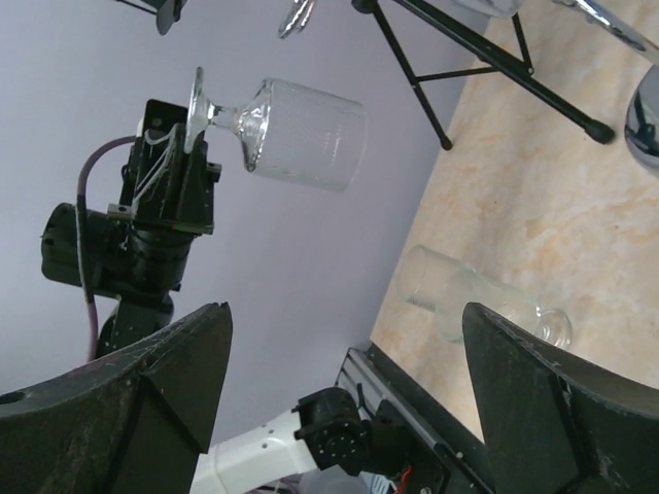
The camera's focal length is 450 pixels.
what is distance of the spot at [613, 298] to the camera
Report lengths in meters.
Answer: Approximately 0.375 m
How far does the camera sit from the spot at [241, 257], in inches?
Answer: Approximately 31.5 in
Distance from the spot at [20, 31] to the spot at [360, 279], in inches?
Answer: Approximately 26.5 in
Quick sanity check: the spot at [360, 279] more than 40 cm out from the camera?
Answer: Yes
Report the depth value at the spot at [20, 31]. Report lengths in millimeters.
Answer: Approximately 689 mm
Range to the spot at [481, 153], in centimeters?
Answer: Approximately 67.4 cm
